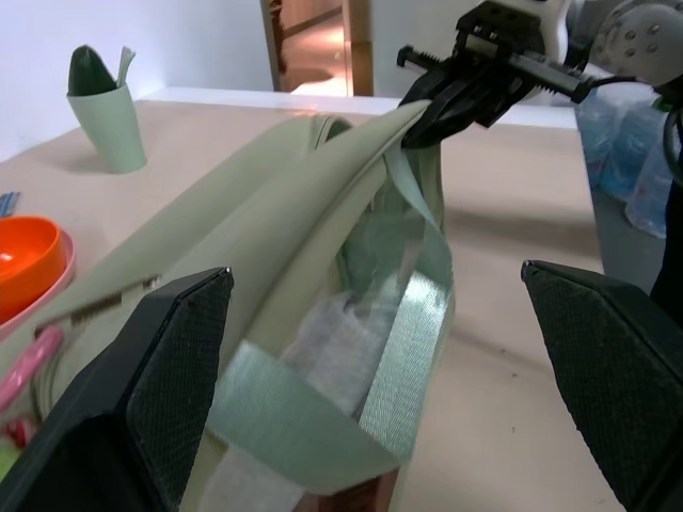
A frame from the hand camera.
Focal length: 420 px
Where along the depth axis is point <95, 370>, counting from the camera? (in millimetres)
62 millimetres

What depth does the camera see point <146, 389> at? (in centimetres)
6.1 centimetres

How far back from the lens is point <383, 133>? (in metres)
0.206 metres

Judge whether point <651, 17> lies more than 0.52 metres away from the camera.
no

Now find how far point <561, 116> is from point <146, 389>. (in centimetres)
71.5 centimetres

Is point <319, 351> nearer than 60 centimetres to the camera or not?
yes

